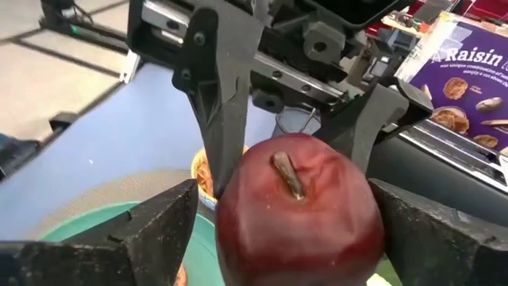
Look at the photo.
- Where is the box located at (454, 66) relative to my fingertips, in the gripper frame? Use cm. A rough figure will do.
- It's 28 cm right, 3 cm up and 29 cm forward in the gripper's frame.
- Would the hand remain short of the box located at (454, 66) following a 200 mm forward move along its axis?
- Yes.
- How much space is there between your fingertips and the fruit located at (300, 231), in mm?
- Estimated at 34 mm.
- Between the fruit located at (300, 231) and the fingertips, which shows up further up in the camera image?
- In the camera image, the fingertips appear further up.
